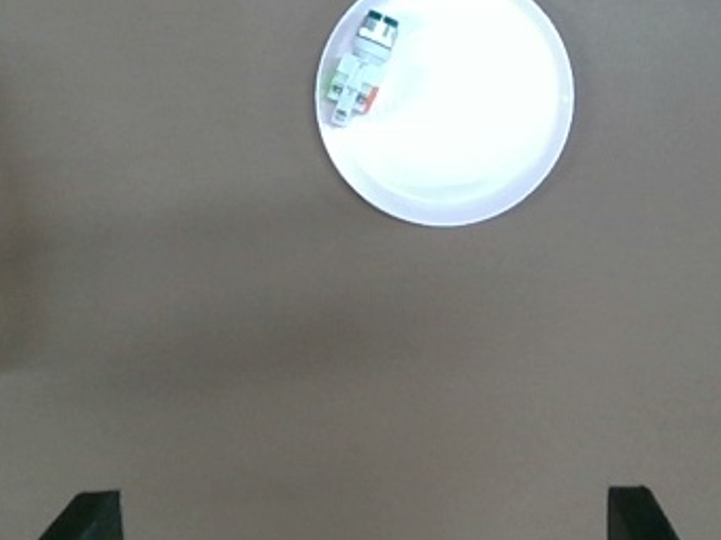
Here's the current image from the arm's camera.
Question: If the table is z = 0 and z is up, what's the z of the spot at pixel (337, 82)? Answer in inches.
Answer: Around 1.3 inches.

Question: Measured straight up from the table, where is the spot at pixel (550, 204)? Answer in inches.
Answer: Around 0.0 inches.

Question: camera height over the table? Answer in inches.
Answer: Around 24.0 inches.

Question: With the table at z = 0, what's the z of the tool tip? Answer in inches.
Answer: Around 17.9 inches.

